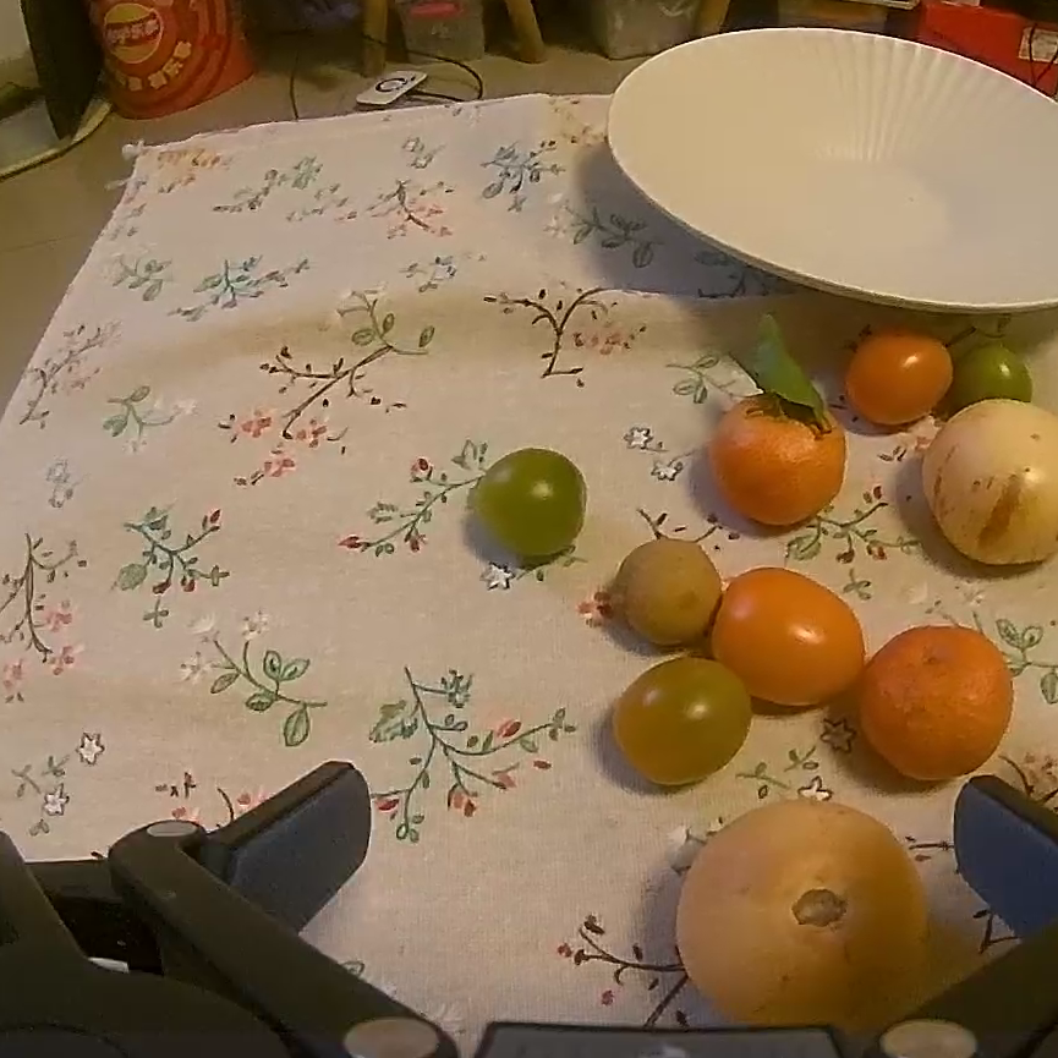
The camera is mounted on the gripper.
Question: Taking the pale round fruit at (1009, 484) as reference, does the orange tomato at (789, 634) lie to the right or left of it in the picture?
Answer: Left.

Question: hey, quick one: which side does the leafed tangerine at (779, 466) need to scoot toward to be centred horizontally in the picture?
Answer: Left.

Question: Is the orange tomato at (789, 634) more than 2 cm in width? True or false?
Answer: True.

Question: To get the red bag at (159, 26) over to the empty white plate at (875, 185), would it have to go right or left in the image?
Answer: Right.

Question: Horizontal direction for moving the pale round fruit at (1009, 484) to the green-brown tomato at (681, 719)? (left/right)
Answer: Left.

